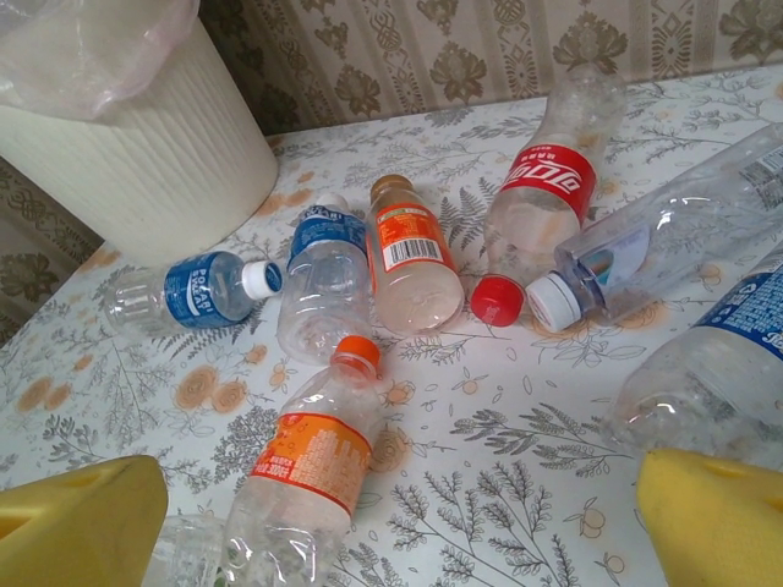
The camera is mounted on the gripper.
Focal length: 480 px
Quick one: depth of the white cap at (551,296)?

269 millimetres

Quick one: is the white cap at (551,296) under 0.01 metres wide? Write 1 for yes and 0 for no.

0

